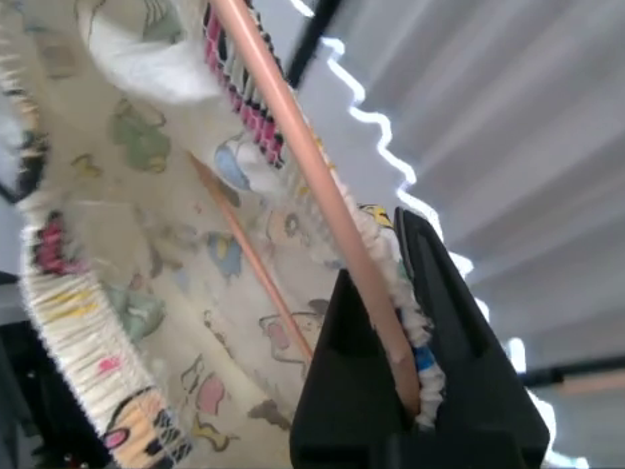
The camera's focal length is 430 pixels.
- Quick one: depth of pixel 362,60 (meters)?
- 1.472 m.
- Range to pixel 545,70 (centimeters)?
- 96.6 cm.
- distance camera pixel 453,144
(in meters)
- 1.271 m.
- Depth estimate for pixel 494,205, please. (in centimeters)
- 121.4 cm.
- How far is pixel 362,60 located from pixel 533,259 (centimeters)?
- 87.2 cm.
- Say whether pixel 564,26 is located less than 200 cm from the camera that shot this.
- Yes.
